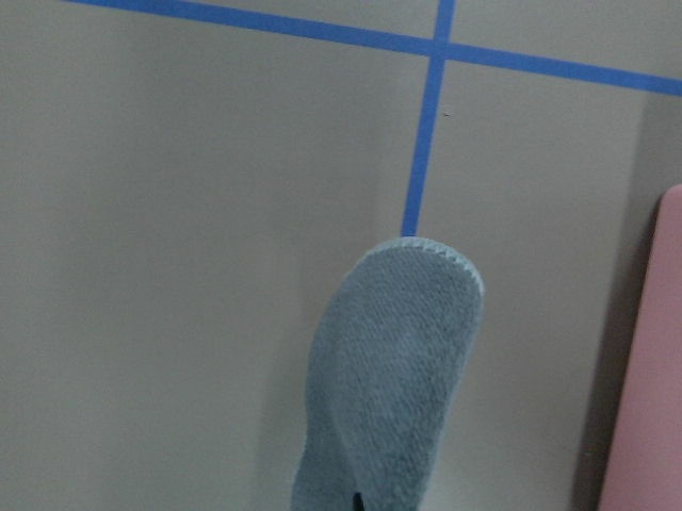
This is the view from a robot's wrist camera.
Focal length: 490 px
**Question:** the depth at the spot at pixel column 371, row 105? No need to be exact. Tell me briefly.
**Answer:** That's 0.31 meters.

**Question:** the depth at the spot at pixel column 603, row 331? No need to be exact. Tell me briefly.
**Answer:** That's 0.33 meters.

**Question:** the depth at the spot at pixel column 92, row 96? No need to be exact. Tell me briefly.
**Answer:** That's 0.30 meters.

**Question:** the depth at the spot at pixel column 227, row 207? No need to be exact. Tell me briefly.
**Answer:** That's 0.31 meters.

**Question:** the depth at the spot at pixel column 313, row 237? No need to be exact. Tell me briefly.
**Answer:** That's 0.32 meters.

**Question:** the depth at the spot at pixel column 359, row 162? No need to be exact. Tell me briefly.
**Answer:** That's 0.31 meters.

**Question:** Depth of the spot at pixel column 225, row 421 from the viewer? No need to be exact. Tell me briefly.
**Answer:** Its depth is about 0.33 meters.

